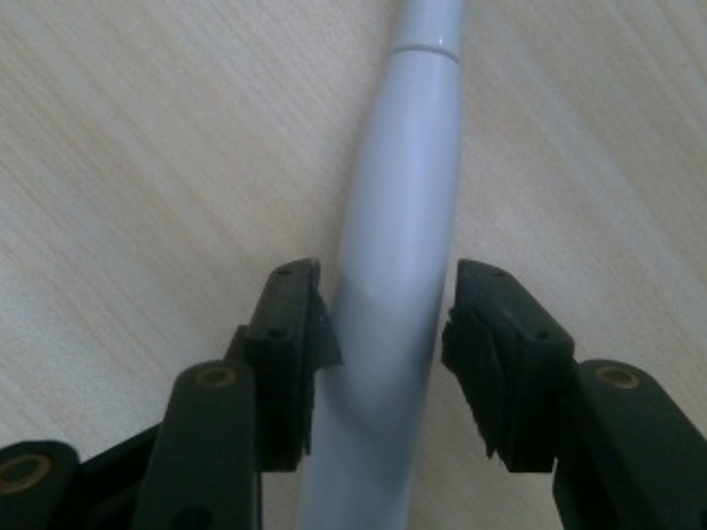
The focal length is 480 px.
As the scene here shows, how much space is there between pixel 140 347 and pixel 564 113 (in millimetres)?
125

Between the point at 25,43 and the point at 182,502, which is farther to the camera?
the point at 25,43

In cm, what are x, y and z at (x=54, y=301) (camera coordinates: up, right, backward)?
(-0.9, -7.4, -11.7)

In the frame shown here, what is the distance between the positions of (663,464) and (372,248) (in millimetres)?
52

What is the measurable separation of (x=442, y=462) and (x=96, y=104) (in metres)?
0.128

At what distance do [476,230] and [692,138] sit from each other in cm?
6.5

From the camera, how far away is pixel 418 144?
0.085m

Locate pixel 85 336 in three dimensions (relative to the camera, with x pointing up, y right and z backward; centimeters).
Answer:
(-1.8, -6.7, -11.8)

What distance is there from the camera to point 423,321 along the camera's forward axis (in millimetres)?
88

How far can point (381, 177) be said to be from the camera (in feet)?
0.283

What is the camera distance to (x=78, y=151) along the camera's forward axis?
0.377 ft

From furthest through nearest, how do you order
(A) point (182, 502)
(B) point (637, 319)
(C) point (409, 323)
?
(B) point (637, 319) → (C) point (409, 323) → (A) point (182, 502)

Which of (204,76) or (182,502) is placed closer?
(182,502)

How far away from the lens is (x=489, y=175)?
4.96 inches

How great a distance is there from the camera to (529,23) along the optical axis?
12.5 centimetres

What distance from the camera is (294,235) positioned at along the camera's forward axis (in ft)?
0.399

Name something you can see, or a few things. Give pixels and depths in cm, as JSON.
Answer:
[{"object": "white tube", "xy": [401, 221], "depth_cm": 8.5}]

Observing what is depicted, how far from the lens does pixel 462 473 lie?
13.0 cm
